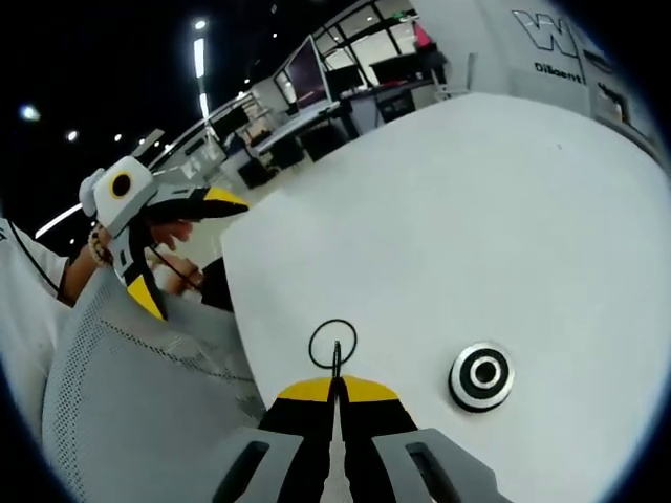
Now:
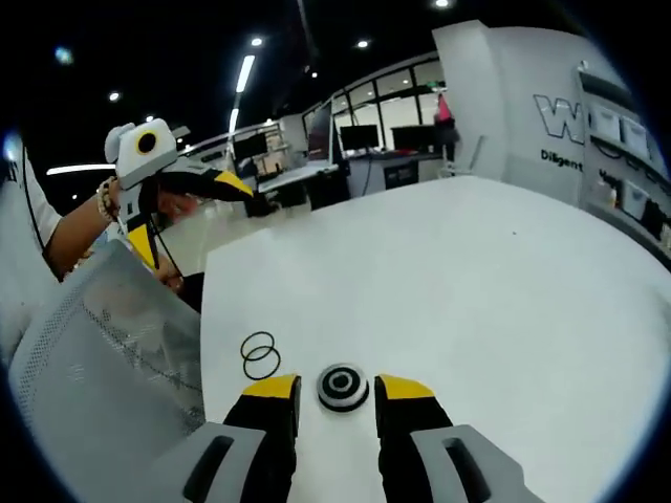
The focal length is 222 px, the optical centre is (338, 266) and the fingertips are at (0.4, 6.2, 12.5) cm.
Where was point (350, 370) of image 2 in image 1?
[489, 353]
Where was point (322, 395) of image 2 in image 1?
[459, 393]
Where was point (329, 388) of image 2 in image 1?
[470, 382]
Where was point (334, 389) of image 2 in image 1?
[477, 384]
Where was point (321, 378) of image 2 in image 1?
[457, 370]
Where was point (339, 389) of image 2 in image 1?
[483, 384]
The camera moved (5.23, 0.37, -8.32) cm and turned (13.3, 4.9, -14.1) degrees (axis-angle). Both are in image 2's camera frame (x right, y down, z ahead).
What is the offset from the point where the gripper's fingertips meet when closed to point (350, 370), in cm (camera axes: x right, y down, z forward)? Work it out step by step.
In image 1: (489, 353)
Lens distortion: too large to triangulate
Estimated depth ≈ 17.1 cm
Right of the camera ≈ 1.0 cm
Down from the camera ≈ 8.7 cm
From the fingertips = (right, down, depth) - fingertips = (1.0, 8.7, 17.1) - (0.4, 6.2, 12.5) = (0.6, 2.5, 4.6) cm
Between the fingers? no
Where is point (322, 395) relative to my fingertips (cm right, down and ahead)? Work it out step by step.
In image 1: (459, 393)
Lens distortion: too large to triangulate
Estimated depth ≈ 15.5 cm
Right of the camera ≈ -1.3 cm
Down from the camera ≈ 10.3 cm
From the fingertips = (right, down, depth) - fingertips = (-1.3, 10.3, 15.5) - (0.4, 6.2, 12.5) = (-1.7, 4.1, 3.0) cm
Between the fingers? no
